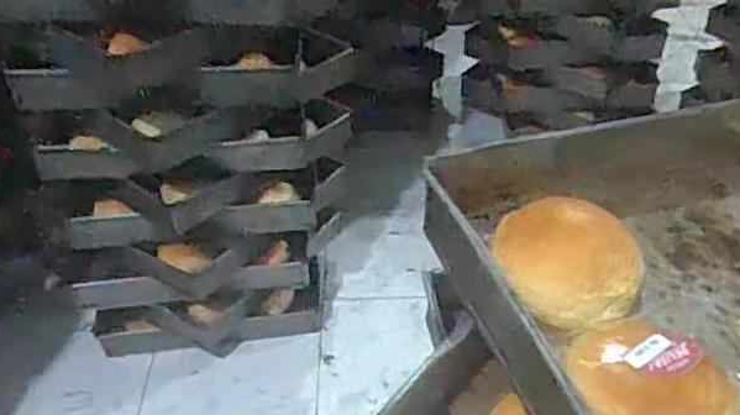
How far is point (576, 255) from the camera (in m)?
0.483
